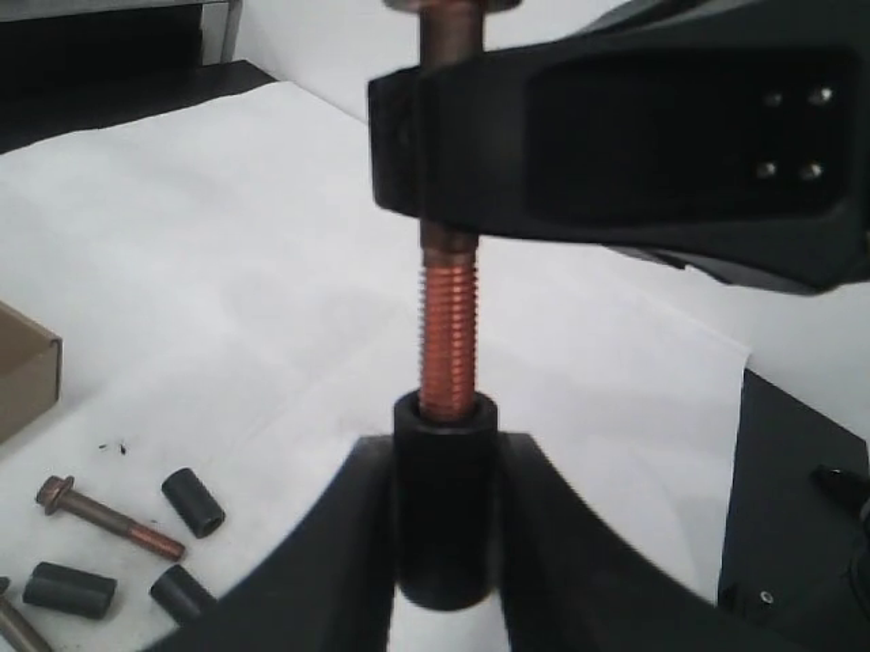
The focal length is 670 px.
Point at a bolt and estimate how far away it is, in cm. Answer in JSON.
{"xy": [56, 496], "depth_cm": 32.4}
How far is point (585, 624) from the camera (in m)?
0.06
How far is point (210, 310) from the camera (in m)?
0.47
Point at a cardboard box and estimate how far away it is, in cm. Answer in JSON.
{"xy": [29, 347], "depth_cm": 35.4}
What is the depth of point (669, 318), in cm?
69.3
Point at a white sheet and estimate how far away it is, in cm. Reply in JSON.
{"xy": [224, 281], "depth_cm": 49.7}
